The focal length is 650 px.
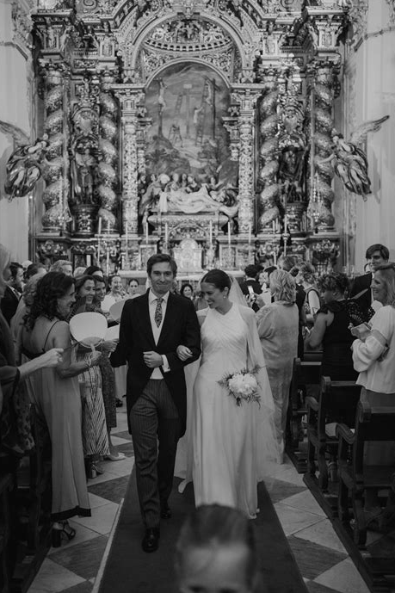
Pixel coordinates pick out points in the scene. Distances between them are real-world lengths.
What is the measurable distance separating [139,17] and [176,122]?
288 cm

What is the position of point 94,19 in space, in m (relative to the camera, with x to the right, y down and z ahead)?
(-2.72, -7.29, 17.21)

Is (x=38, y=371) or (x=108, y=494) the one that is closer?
(x=38, y=371)

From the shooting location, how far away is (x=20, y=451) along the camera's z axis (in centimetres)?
345

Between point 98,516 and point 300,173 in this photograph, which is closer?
point 98,516

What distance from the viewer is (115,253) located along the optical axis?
1716cm

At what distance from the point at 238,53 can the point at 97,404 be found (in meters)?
14.0

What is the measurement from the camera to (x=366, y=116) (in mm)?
14232

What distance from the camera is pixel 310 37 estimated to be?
16665 mm

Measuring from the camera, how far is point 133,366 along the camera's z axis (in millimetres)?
4615

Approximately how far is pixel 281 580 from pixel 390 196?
35.1 feet

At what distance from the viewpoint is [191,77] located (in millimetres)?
18172

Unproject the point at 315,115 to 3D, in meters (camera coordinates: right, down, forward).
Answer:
(2.96, -4.53, 16.39)

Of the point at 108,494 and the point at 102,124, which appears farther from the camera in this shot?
the point at 102,124

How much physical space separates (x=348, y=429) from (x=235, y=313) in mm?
1199

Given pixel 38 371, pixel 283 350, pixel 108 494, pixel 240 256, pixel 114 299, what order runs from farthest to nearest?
pixel 240 256
pixel 114 299
pixel 283 350
pixel 108 494
pixel 38 371

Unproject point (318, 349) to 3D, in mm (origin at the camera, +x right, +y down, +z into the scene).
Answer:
(1525, 671, 8225)

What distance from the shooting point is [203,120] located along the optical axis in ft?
59.5

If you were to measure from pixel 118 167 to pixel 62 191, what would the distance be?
6.32 feet

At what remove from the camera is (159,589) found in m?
3.82

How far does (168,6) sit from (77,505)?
1561cm

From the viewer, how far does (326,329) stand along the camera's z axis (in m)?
5.97

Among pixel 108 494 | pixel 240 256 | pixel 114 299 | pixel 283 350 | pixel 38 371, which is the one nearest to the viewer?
pixel 38 371
